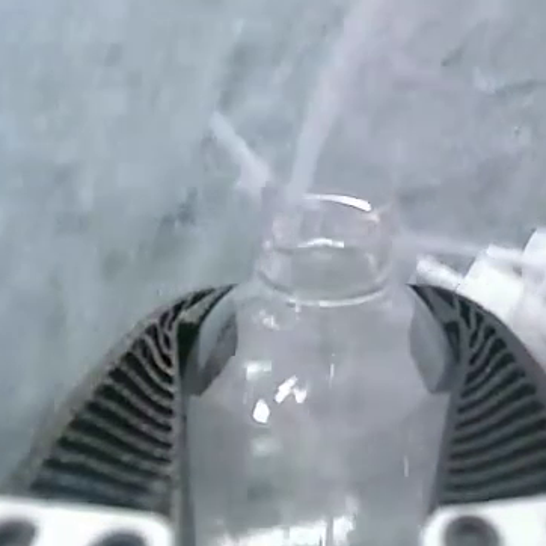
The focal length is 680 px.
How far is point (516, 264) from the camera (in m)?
0.236
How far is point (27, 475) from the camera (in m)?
0.082
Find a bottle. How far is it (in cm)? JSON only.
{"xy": [341, 412], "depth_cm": 10.9}
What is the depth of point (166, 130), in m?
0.255
